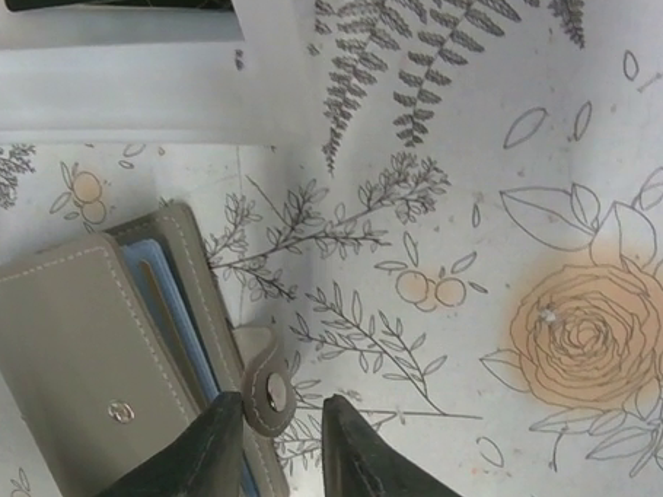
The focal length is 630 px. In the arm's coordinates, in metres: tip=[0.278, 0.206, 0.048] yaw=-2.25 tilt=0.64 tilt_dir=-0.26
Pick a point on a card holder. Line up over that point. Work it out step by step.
Card holder: pixel (104, 376)
Where the gripper would land: (326, 351)
Error right in the image ≈ -0.063 m
Error up in the image ≈ -0.006 m
Image right, in the arm's axes = (cos(yaw), sin(yaw)) = (cos(-2.25), sin(-2.25)) = (-0.628, -0.778)
Image up, in the arm's axes = (-sin(yaw), cos(yaw)) = (0.778, -0.628)
Move = error right × image right + error up × image up = -0.063 × (-0.628, -0.778) + (-0.006) × (0.778, -0.628) = (0.035, 0.053) m
Goal = tip + move = (0.278, 0.206) + (0.035, 0.053) = (0.313, 0.259) m
Distance to move = √(0.035² + 0.053²) = 0.064 m
Lined up to begin with (within 0.02 m)? 0.064 ≥ 0.02, so no
